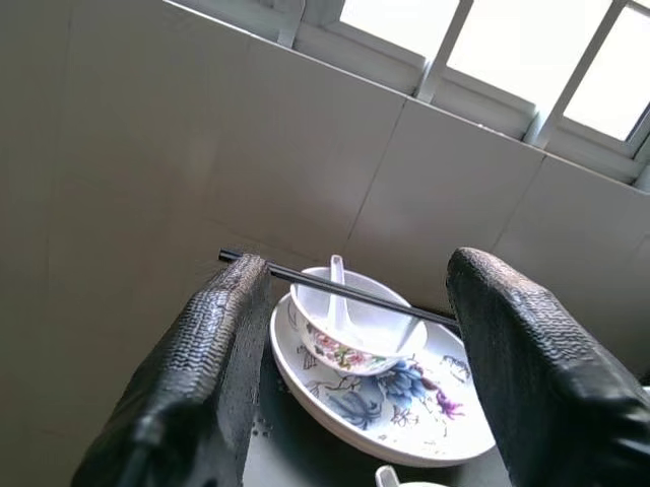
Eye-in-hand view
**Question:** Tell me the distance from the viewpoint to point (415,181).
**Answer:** Roughly 52.7 centimetres

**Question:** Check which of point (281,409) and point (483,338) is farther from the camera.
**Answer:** Point (281,409)

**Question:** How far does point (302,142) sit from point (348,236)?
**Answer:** Roughly 14.1 centimetres

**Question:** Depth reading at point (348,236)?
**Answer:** Roughly 55.5 centimetres

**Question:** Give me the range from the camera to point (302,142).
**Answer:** Roughly 50.2 centimetres

